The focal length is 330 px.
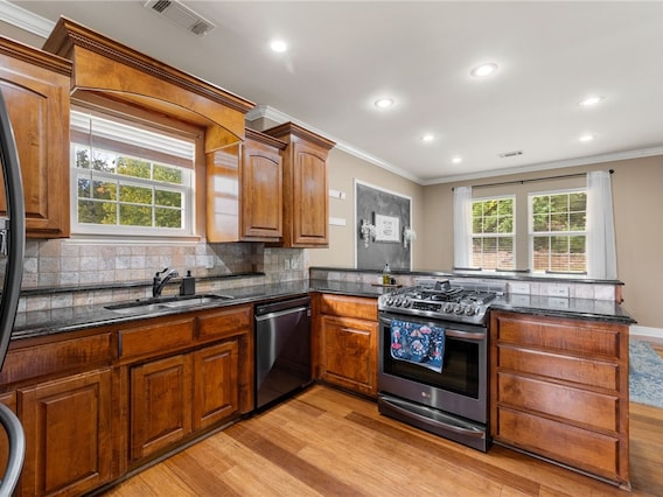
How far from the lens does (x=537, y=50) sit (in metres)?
2.34

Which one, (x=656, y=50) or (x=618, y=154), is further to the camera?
(x=618, y=154)

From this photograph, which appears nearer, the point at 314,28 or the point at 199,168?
the point at 314,28

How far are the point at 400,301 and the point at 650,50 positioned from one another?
255 cm

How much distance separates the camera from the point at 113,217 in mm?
2443

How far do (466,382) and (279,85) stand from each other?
279 centimetres

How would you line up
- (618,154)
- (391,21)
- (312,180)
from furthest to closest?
(618,154) → (312,180) → (391,21)

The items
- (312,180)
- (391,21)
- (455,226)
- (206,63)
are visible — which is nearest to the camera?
(391,21)

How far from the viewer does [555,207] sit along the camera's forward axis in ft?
17.5

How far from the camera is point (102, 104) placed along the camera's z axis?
2306mm

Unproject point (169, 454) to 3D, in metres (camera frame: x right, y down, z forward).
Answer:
(-0.99, 1.27, 2.02)

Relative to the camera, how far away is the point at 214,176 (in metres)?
2.90

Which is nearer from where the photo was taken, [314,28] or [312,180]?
[314,28]

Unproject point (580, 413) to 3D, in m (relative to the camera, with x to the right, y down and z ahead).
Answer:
(1.41, 0.93, 1.83)

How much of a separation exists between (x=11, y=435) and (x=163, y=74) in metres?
2.08

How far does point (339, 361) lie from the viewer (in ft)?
9.41

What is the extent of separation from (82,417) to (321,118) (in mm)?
3203

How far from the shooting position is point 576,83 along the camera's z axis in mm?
2803

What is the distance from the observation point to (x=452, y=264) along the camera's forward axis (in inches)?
249

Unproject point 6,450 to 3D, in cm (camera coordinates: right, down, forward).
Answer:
(-139, 87, 142)

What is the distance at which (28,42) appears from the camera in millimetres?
2068

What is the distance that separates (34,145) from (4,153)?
4.34 feet

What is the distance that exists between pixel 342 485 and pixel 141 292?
1841 mm
